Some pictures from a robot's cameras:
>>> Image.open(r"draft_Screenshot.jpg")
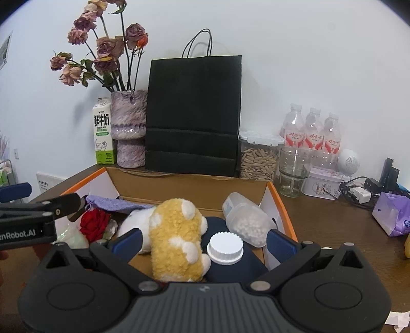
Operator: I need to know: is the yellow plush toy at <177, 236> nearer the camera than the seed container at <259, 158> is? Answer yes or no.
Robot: Yes
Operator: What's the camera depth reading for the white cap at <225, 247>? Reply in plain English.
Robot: About 0.197 meters.
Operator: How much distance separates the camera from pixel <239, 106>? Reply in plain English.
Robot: Around 0.417 meters.
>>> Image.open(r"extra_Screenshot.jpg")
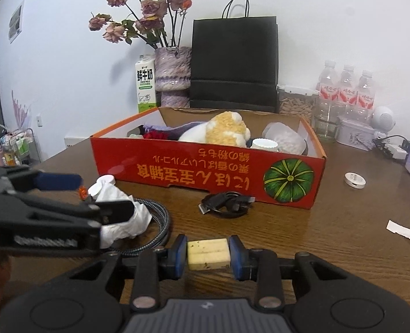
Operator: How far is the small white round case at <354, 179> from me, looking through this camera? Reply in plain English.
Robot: Around 0.293 meters.
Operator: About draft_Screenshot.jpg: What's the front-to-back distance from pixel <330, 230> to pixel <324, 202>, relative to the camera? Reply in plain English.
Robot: 0.104 meters more distance.
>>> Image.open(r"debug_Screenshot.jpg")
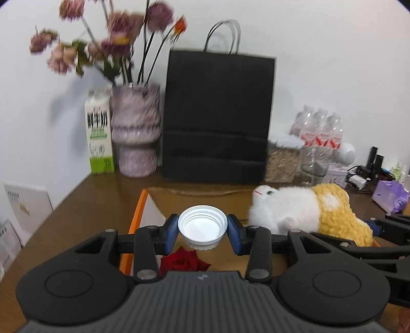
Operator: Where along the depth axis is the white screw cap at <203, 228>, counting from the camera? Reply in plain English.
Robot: Roughly 0.135 meters from the viewpoint.
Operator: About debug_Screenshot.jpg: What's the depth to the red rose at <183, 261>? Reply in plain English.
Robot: Depth: 0.198 meters.
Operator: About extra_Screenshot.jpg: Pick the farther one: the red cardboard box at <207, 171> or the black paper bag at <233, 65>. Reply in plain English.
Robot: The black paper bag, by depth.
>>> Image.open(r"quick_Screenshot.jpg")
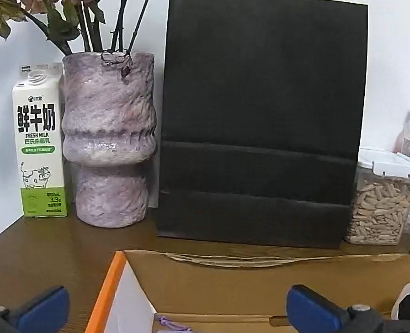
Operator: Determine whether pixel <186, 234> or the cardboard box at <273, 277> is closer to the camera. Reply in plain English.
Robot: It looks like the cardboard box at <273, 277> is nearer.
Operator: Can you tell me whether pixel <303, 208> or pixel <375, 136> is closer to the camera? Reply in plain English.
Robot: The nearer one is pixel <303, 208>.
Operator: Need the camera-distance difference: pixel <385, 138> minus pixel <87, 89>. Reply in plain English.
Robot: By about 0.115 meters.
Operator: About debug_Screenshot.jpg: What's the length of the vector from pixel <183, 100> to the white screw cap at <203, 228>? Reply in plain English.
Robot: ~0.348 meters
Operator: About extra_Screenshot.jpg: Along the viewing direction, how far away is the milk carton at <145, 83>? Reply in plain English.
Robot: I'd say 0.696 meters.
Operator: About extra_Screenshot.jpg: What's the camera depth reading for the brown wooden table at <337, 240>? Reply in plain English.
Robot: About 0.191 meters.
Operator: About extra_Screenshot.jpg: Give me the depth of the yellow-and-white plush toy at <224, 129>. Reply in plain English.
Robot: Depth: 0.291 meters.
